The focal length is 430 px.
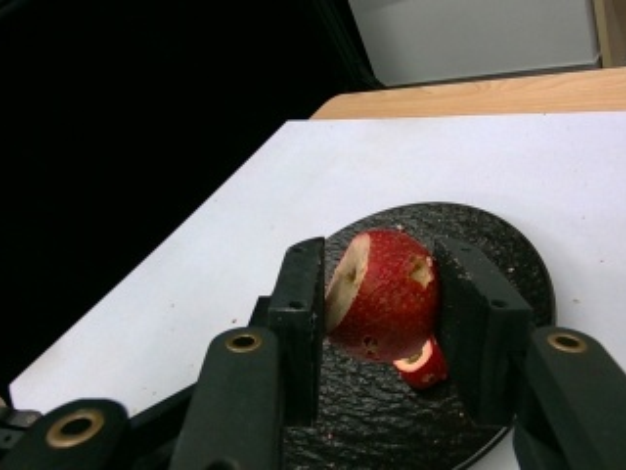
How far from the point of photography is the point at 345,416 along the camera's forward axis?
24.6cm

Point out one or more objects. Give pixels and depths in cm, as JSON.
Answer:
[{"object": "plate", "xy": [513, 263], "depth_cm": 24.4}]

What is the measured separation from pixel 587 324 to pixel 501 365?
0.186 m

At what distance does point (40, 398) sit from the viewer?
1.593 feet

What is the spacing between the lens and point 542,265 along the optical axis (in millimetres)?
228

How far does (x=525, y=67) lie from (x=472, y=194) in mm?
1304

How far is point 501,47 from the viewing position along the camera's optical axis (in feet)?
4.494

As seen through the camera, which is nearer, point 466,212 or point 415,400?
point 415,400

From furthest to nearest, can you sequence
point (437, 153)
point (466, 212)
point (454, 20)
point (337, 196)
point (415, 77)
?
point (415, 77) → point (454, 20) → point (337, 196) → point (437, 153) → point (466, 212)

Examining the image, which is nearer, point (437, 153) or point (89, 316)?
point (437, 153)

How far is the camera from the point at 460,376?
0.271 ft

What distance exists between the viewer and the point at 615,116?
30.1 centimetres

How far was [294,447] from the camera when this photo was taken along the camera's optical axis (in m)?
0.242

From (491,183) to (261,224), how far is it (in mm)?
254

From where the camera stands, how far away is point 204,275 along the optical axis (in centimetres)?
47.2

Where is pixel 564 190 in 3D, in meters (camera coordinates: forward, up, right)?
(0.283, 0.031, 0.175)

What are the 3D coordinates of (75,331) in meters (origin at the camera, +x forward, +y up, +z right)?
(0.555, -0.122, -0.298)
